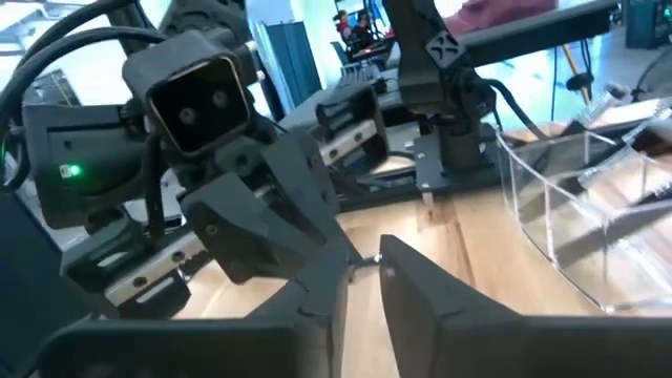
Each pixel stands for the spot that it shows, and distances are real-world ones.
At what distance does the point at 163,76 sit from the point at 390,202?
341 mm

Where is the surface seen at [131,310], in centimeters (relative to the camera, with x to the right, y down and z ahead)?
(-9.9, 5.9, 16.6)

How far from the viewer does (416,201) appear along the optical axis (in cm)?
43.7

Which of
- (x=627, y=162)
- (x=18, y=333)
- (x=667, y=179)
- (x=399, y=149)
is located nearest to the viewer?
(x=667, y=179)

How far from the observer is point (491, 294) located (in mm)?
267

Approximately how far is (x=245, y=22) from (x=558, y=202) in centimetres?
25.7

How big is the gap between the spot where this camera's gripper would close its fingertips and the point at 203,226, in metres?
0.086

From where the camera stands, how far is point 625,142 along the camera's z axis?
0.780ft

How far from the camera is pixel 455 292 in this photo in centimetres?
6.8

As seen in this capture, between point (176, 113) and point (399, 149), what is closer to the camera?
point (176, 113)

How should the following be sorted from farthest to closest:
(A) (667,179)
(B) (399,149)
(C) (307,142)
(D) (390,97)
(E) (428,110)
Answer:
1. (D) (390,97)
2. (B) (399,149)
3. (E) (428,110)
4. (A) (667,179)
5. (C) (307,142)

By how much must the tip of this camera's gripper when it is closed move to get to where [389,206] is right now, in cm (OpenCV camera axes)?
(6.3, 0.2, 33.9)

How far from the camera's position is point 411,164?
53.2 cm

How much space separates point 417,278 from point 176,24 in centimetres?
22.7

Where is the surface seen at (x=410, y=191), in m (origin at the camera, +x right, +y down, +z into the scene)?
(0.100, 0.001, 0.440)

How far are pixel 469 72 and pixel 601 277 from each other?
231mm

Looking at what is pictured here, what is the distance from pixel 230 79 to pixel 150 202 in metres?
0.074

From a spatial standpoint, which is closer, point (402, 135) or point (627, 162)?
point (627, 162)

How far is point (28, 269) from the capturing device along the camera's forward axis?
1770 millimetres

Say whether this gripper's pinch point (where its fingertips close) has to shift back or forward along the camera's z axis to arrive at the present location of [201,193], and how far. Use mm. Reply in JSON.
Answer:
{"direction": "forward", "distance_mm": 46}

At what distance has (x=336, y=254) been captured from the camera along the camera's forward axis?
87 millimetres

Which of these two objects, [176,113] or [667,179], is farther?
[667,179]

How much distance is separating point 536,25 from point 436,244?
552 mm

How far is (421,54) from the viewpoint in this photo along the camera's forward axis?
0.360 m

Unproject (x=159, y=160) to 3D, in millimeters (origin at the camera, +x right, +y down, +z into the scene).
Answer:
(-89, -16, 173)

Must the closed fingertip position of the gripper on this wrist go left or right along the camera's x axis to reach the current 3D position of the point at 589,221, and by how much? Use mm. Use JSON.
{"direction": "right", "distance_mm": 159}

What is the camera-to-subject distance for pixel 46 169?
0.529 ft
